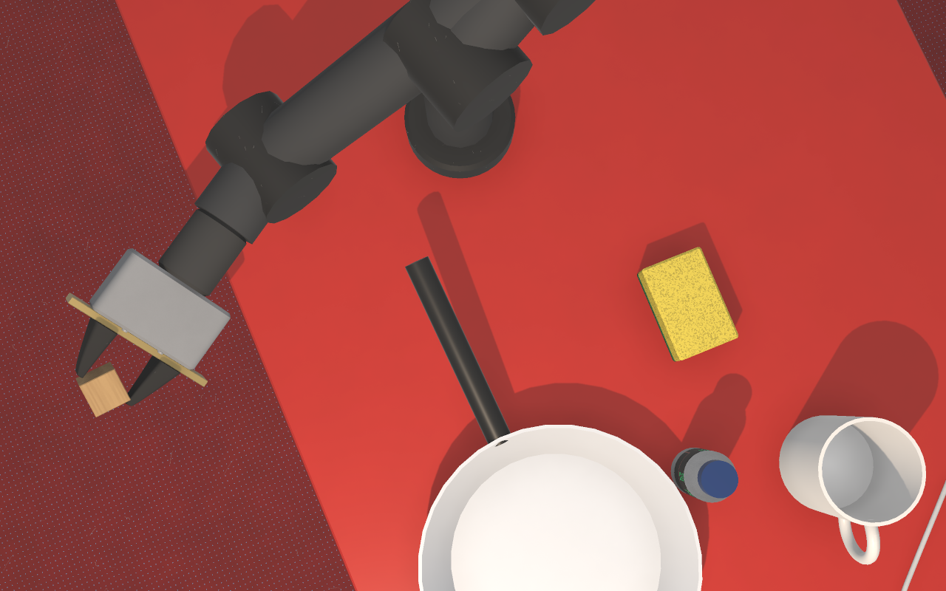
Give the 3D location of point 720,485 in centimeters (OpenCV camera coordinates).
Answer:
(20.0, 15.3, 78.3)

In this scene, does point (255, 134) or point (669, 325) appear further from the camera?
point (669, 325)

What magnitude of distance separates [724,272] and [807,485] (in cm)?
20.3

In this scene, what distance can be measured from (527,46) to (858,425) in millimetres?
457

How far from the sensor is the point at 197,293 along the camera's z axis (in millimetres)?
805

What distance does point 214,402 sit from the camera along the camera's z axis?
155.6 centimetres

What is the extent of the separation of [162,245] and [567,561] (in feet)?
3.233

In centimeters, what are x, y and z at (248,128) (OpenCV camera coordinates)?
(-18.4, -13.7, 79.6)

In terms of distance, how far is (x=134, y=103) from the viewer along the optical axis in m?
1.609

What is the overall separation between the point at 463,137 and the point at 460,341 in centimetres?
17.6

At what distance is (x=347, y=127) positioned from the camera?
76.0cm

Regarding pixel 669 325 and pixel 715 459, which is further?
pixel 669 325

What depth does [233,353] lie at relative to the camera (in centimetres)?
156.5

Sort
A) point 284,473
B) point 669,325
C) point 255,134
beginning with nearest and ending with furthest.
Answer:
point 255,134, point 669,325, point 284,473

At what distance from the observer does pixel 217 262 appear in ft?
2.628

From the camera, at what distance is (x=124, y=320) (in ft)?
2.559

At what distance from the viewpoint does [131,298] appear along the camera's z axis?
780 mm
